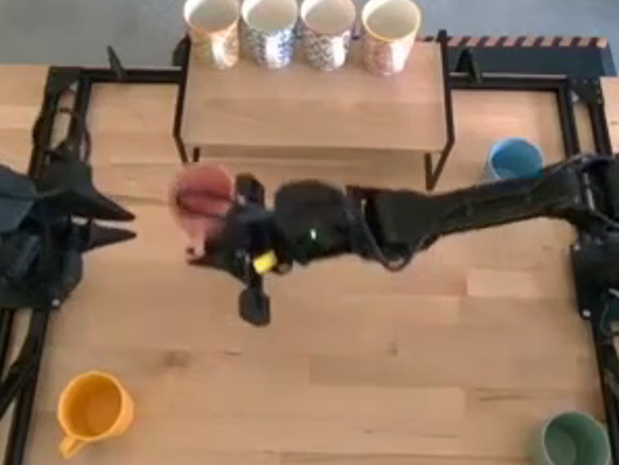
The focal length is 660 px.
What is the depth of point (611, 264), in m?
0.91
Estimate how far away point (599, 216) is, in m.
0.68
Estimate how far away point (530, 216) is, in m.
0.71
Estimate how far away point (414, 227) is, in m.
0.72
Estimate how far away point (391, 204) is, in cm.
74.3
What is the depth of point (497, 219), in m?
0.71
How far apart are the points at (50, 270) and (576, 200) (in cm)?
55.0
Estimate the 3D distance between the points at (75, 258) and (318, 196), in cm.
26.2
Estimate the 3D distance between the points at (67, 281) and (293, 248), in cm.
24.5
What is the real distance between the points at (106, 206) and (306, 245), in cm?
23.6
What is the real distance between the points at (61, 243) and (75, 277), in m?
0.06
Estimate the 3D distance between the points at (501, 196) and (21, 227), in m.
0.51
